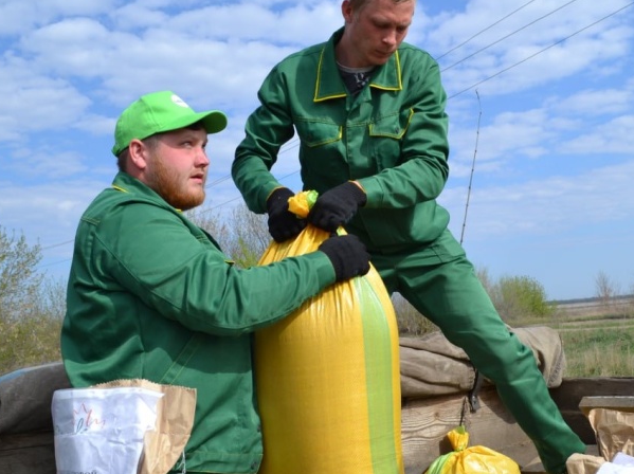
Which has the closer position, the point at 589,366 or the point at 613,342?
the point at 589,366

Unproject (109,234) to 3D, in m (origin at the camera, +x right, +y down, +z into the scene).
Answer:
(-0.52, -0.01, 2.16)

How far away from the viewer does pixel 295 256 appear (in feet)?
7.53

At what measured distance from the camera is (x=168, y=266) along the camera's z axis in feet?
6.81

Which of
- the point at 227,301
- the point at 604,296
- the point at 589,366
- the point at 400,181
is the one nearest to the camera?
the point at 227,301

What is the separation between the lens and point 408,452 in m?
3.25

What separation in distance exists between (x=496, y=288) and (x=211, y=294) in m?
18.2

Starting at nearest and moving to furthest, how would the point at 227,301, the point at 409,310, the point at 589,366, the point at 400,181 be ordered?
the point at 227,301
the point at 400,181
the point at 589,366
the point at 409,310

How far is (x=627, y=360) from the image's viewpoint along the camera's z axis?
33.1 feet

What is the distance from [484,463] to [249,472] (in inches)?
40.4

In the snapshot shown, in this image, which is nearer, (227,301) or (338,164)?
(227,301)

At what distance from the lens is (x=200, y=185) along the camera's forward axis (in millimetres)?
2420

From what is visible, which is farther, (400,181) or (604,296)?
(604,296)

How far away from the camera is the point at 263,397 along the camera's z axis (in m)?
2.34

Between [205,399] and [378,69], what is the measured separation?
1270mm

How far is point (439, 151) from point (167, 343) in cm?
117

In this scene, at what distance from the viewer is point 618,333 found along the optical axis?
15982 mm

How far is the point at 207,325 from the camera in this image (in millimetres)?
2088

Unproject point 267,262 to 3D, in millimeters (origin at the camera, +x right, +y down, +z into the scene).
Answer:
(-147, 76, 2542)

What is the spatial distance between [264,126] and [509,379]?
1.20 meters

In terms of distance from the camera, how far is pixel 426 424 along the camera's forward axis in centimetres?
333

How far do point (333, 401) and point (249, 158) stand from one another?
1015 millimetres

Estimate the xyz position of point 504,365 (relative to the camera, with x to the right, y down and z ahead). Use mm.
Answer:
(627, 431, 2843)
